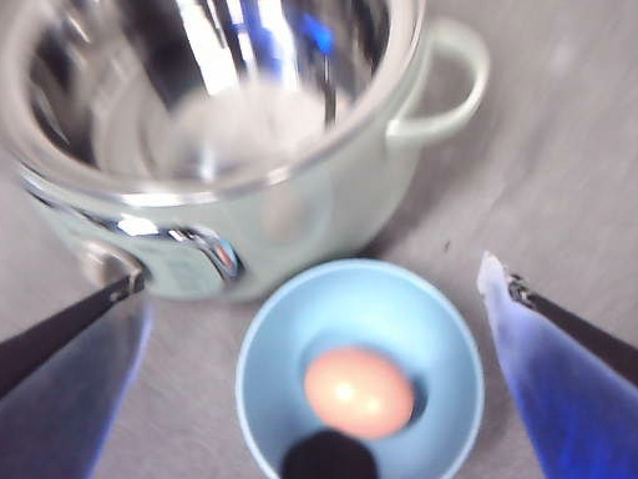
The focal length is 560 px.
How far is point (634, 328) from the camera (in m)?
0.33
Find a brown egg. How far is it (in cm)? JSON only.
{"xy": [358, 392], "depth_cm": 29.1}
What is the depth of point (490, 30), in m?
0.47
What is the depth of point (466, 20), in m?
0.48
